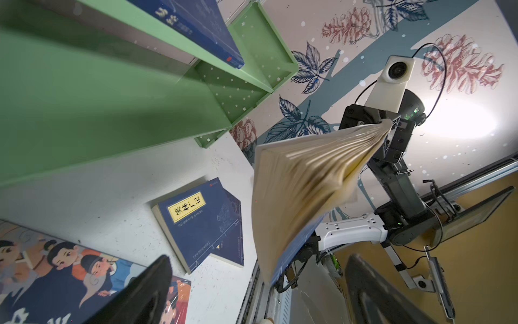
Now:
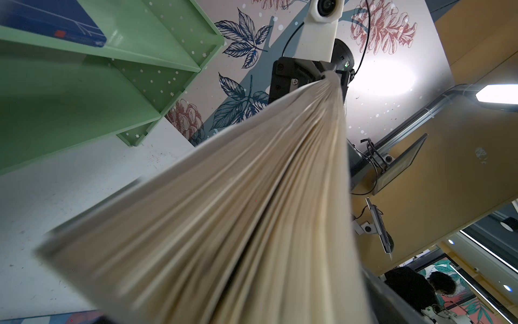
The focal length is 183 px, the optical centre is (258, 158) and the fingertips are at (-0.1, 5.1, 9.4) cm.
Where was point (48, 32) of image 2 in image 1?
[224, 58]
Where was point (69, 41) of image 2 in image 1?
[227, 64]
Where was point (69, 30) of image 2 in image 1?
[233, 57]
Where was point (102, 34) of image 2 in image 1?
[242, 60]
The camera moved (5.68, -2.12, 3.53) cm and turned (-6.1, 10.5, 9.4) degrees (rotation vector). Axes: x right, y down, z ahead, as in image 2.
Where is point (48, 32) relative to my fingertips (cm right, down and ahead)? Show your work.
Match in image 1: (224, 58)
Lens distortion: small
Corrected for the turn = (224, 58) rotated by (6.1, -10.5, -9.4) degrees = (164, 34)
Shift in x = 164 - 48 = 116 px
Pixels from centre = 164 - 258 = -94 px
Depth = (focal length * move right - pixels from centre * move ahead) / shift = (183 * 5.68 - (-94) * 3.53) / 116 = (1039.44 - (-331.82)) / 116 = 1371.26 / 116 = 11.8 cm
Right of the camera: about -13.6 cm
Down from the camera: about -7.6 cm
Offset = (right, down, depth) - fingertips = (-13.6, -7.6, 11.8) - (-0.1, 5.1, 9.4) = (-13.5, -12.7, 2.4) cm
Between the fingers? no
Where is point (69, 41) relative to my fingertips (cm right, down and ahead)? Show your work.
Match in image 1: (227, 64)
Lens distortion: small
Corrected for the turn = (227, 64) rotated by (6.1, -10.5, -9.4) degrees = (169, 41)
Shift in x = 169 - 69 = 100 px
Pixels from centre = 169 - 258 = -89 px
Depth = (focal length * move right - pixels from centre * move ahead) / shift = (183 * 5.68 - (-89) * 3.53) / 100 = (1039.44 - (-314.17)) / 100 = 1353.61 / 100 = 13.5 cm
Right of the camera: about -14.0 cm
Down from the camera: about -8.0 cm
Offset = (right, down, depth) - fingertips = (-14.0, -8.0, 13.5) - (-0.1, 5.1, 9.4) = (-13.9, -13.1, 4.1) cm
Between the fingers? no
